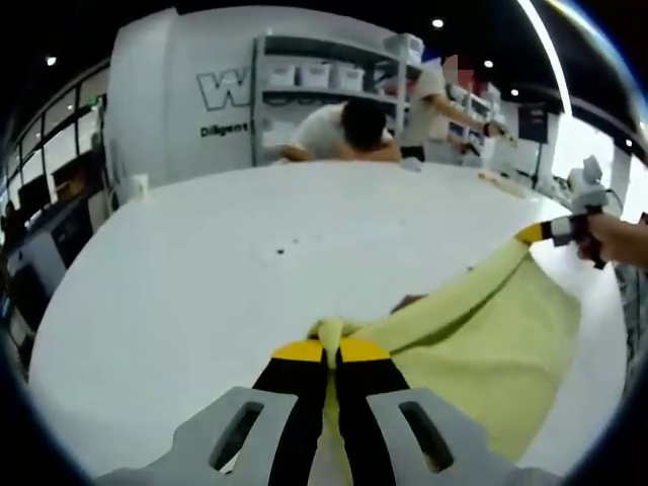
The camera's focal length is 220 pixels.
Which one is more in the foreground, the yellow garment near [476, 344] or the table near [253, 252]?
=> yellow garment
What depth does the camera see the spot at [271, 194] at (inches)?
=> 19.2
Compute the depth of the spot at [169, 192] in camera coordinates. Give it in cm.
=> 54.4
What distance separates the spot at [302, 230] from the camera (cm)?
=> 34.4
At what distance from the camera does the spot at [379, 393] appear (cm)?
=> 6.1
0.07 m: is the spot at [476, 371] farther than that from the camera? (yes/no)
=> yes
